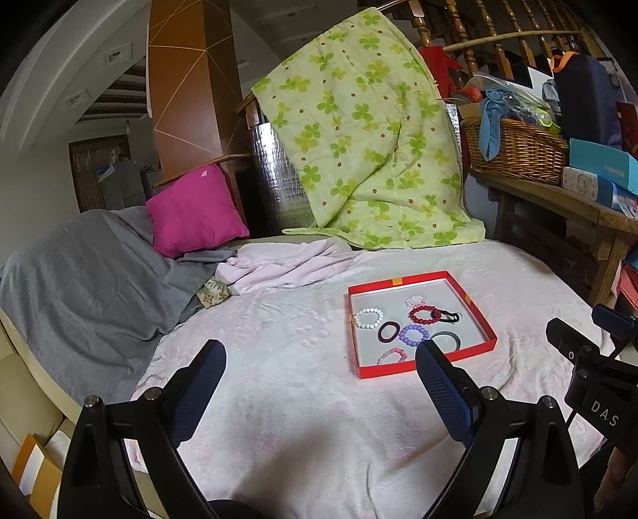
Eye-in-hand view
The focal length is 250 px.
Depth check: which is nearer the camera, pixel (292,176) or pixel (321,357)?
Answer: pixel (321,357)
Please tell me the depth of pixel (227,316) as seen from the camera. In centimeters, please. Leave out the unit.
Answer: 63.6
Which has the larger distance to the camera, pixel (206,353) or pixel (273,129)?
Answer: pixel (273,129)
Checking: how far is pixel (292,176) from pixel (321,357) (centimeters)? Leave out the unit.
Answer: 94.7
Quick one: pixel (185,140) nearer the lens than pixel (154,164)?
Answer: yes
